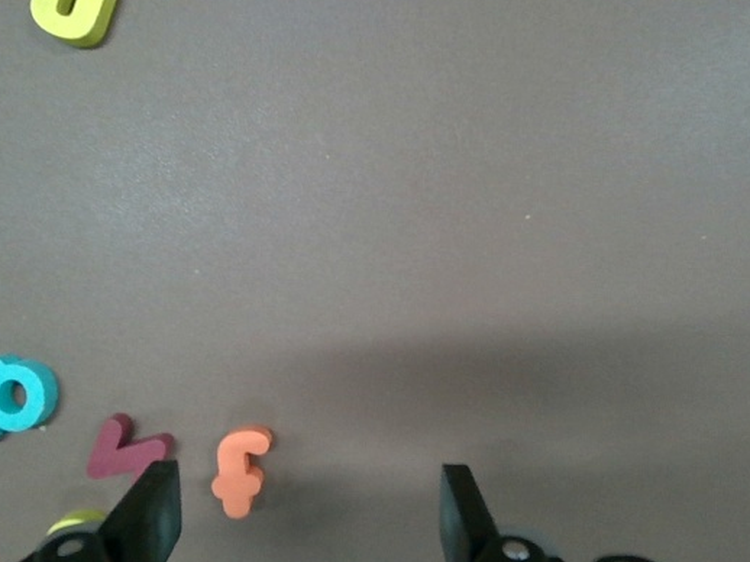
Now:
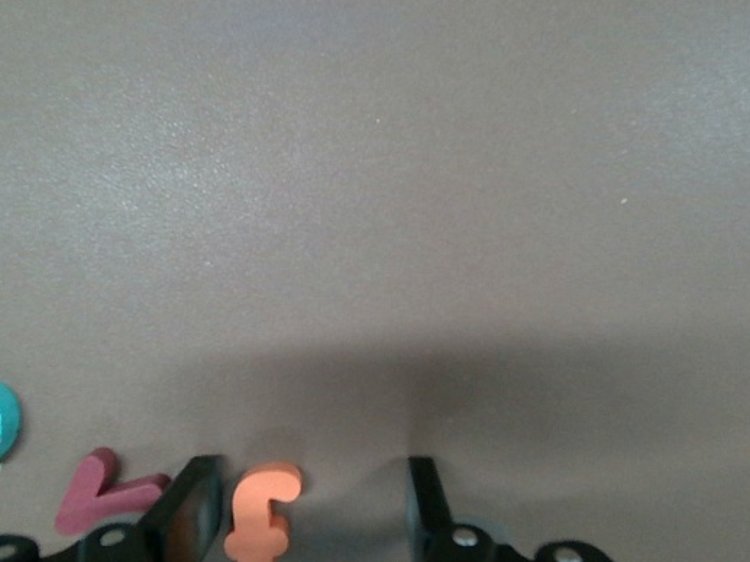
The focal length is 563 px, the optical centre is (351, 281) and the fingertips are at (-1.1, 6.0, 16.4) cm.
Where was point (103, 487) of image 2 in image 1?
[121, 443]
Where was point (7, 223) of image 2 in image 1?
[44, 242]
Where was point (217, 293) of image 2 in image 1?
[204, 294]
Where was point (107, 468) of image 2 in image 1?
[124, 429]
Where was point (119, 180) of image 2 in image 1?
[127, 207]
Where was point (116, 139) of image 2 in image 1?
[125, 176]
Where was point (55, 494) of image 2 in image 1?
[86, 448]
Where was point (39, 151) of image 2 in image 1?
[67, 186]
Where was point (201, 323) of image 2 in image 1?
[193, 318]
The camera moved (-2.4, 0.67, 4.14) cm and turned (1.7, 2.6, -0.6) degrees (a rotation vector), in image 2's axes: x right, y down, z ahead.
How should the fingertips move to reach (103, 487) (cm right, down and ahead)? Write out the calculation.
In image 1: (121, 443)
Lens distortion: small
With the camera's turn undone = (121, 443) rotated by (-1.7, -2.6, 0.6) degrees = (86, 462)
Disparity in y = 462 - 487 = -25 px
Pixels from centre = 462 - 281 = 181 px
Depth = (focal length * move down - pixels from centre * move ahead) / disparity = (563 * 0.67 - 181 * 4.14) / (-25) = (377.21 - 749.34) / (-25) = -372.13 / (-25) = 14.9 cm
Right of the camera = (x - centre x) * depth / focal length = (103 - 351) * 14.9 / 563 = -6.6 cm
Down from the camera = (y - centre y) * depth / focal length = (487 - 281) * 14.9 / 563 = 5.5 cm
Offset = (right, down, depth) - fingertips = (-6.6, 5.5, 14.9) - (-1.1, 6.0, 16.4) = (-5.5, -0.5, -1.5) cm
Between the fingers? no
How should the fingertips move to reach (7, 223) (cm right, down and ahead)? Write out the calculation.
In image 1: (44, 242)
Lens distortion: small
With the camera's turn undone = (44, 242) rotated by (-1.7, -2.6, 0.6) degrees = (11, 255)
Disparity in y = 255 - 223 = 32 px
Pixels from centre = 255 - 281 = -26 px
Depth = (focal length * move down - pixels from centre * move ahead) / disparity = (563 * 0.67 - (-26) * 4.14) / 32 = (377.21 - (-107.64)) / 32 = 484.85 / 32 = 15.2 cm
Right of the camera = (x - centre x) * depth / focal length = (7 - 351) * 15.2 / 563 = -9.3 cm
Down from the camera = (y - centre y) * depth / focal length = (223 - 281) * 15.2 / 563 = -1.6 cm
Offset = (right, down, depth) - fingertips = (-9.3, -1.6, 15.2) - (-1.1, 6.0, 16.4) = (-8.2, -7.6, -1.2) cm
Between the fingers? no
